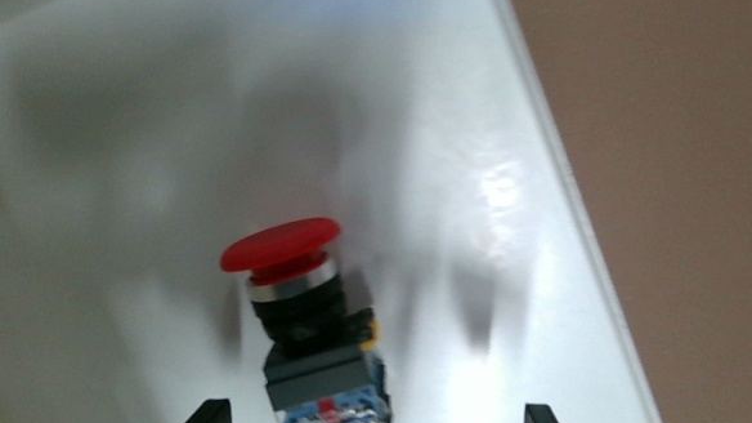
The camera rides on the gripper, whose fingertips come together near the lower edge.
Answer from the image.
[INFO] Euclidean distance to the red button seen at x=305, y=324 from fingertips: 3.9 centimetres.
